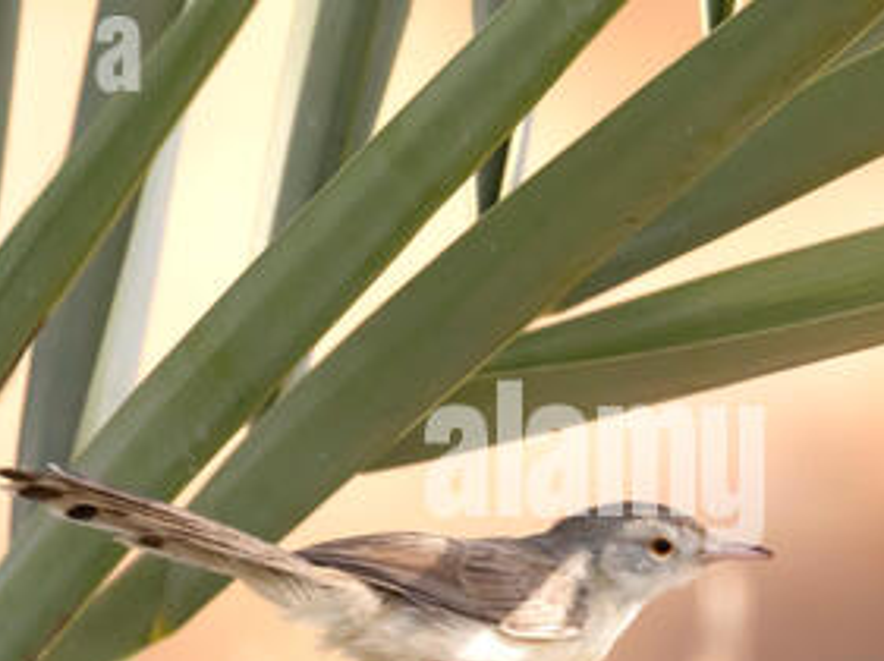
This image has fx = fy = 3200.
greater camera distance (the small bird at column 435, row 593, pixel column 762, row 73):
The small bird at column 435, row 593.
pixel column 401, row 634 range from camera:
17.7 inches.
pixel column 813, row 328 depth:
15.3 inches.
